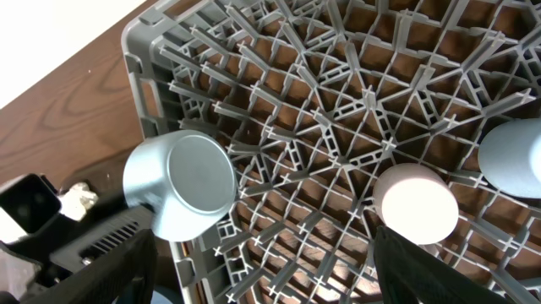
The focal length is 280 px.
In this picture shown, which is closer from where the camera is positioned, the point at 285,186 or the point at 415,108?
the point at 415,108

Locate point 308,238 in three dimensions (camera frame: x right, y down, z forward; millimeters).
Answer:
(52, 114, 356)

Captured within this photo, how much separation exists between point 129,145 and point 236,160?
22.5 centimetres

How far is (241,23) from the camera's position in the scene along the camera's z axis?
0.348 metres

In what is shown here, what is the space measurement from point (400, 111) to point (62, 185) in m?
0.636

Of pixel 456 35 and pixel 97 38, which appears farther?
pixel 97 38

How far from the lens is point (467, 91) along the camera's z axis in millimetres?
294

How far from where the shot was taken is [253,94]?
38.2 centimetres

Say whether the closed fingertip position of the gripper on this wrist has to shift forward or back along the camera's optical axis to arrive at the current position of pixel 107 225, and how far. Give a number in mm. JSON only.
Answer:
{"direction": "forward", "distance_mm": 116}

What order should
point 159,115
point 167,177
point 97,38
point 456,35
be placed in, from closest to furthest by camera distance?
point 167,177 < point 456,35 < point 159,115 < point 97,38

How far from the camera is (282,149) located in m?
0.372

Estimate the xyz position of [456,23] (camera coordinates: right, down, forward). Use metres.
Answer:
(0.205, -0.138, 0.294)

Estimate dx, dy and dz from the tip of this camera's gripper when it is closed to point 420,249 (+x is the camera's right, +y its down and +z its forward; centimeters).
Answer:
(4.1, -0.8, -2.1)

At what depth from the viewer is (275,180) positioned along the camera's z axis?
0.375 m

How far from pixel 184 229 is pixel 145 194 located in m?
0.042

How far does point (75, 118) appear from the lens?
21.87 inches

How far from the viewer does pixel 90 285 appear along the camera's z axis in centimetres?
6.1

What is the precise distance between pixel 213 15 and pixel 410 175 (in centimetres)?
34.2

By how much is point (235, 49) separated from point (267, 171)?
19.1 cm

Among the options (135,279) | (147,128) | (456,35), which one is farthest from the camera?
(147,128)

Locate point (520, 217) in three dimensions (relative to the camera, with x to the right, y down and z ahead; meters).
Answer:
(0.261, 0.069, 0.281)

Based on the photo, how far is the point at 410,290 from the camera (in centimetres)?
6.9

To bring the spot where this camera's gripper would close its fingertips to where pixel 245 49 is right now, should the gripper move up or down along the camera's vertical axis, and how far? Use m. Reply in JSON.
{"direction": "up", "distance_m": 0.151}

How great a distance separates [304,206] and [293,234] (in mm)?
40

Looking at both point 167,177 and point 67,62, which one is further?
point 67,62

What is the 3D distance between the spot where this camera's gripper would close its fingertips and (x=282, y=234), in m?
0.291

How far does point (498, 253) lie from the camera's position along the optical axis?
286 millimetres
